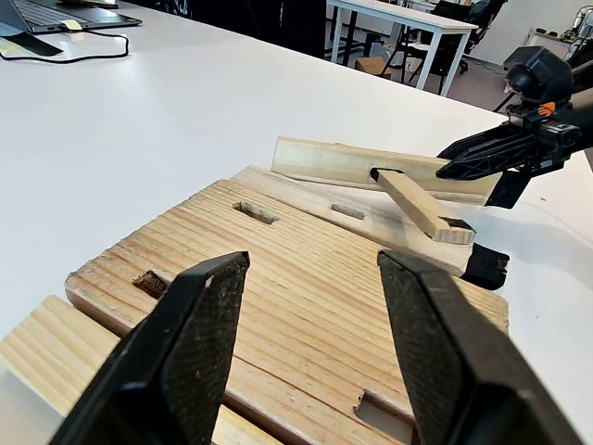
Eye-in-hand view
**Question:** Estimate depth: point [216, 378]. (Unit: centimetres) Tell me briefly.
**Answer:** Point [216, 378] sits about 7.3 cm away.

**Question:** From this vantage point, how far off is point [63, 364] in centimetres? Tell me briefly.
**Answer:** Roughly 13.1 cm.

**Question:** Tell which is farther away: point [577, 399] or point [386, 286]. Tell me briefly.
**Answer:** Point [577, 399] is the farther one.

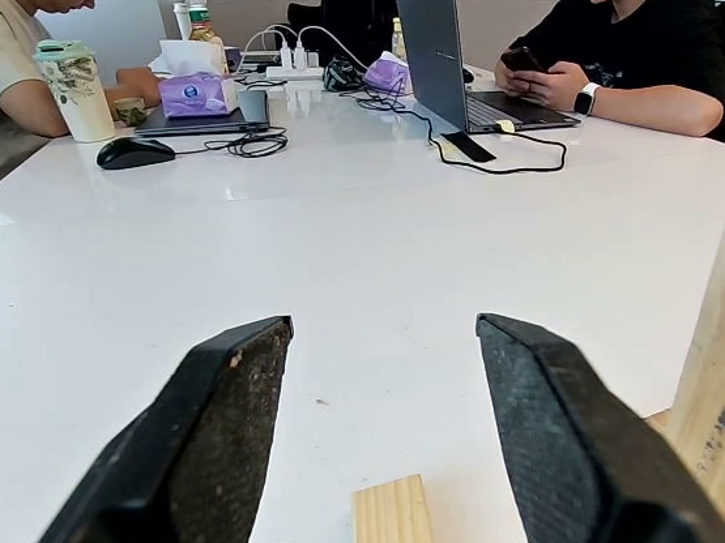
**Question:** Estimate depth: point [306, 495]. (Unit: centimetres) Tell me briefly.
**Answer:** Point [306, 495] sits about 20.1 cm away.

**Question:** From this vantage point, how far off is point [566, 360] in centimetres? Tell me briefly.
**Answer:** Roughly 6.6 cm.

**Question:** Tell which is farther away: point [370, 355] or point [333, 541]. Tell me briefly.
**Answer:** Point [370, 355] is the farther one.

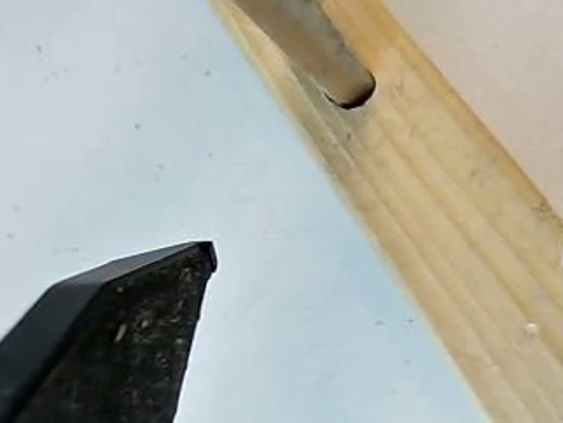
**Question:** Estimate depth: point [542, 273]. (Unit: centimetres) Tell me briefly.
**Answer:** Point [542, 273] sits about 10.8 cm away.

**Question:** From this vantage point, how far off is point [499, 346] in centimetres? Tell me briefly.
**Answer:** Roughly 10.8 cm.

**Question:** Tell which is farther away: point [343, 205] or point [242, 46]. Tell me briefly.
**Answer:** Point [242, 46] is the farther one.

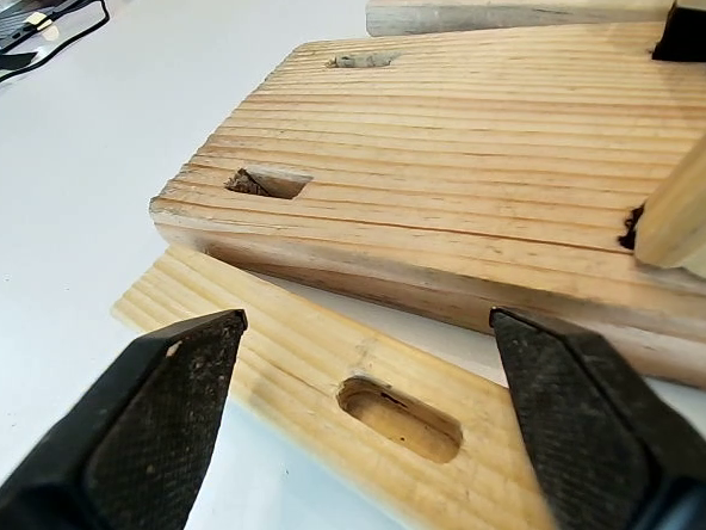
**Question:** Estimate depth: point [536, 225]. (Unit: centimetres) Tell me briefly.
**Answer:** Point [536, 225] sits about 10.9 cm away.

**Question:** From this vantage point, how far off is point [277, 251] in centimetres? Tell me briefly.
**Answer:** Roughly 14.1 cm.

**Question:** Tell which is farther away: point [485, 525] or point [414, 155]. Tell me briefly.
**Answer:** Point [414, 155] is the farther one.

